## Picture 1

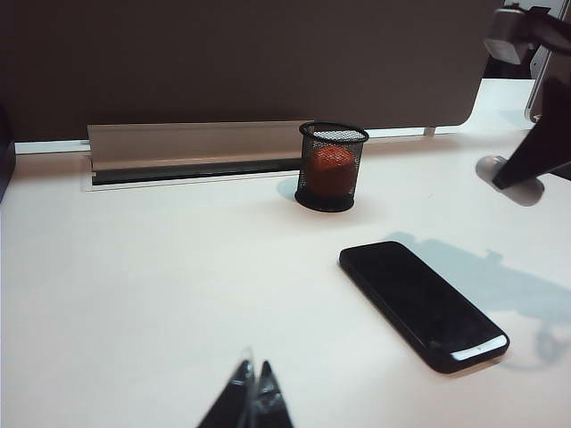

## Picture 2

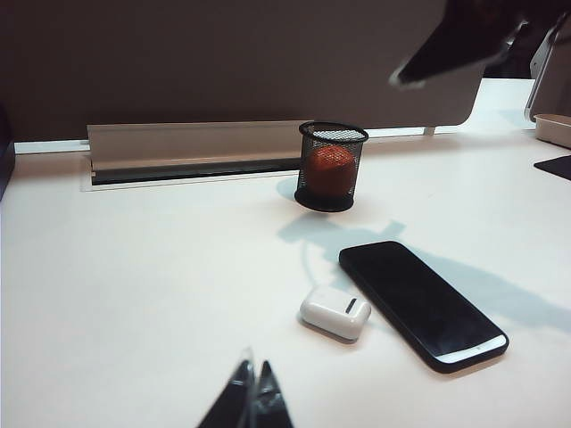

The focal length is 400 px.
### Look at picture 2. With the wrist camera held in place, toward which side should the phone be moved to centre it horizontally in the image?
Left.

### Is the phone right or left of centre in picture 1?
Right.

